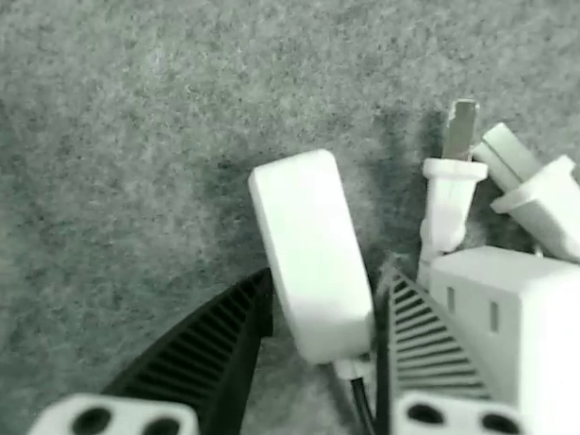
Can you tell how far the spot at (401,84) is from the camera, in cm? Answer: The spot at (401,84) sits about 11 centimetres away.
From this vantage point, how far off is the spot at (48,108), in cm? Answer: Around 12 centimetres.
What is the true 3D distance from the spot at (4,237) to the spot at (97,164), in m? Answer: roughly 0.03 metres
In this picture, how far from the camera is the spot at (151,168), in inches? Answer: Close to 5 inches.
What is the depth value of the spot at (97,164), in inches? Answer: Somewhere near 5 inches.
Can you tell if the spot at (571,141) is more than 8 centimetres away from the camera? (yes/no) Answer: Yes
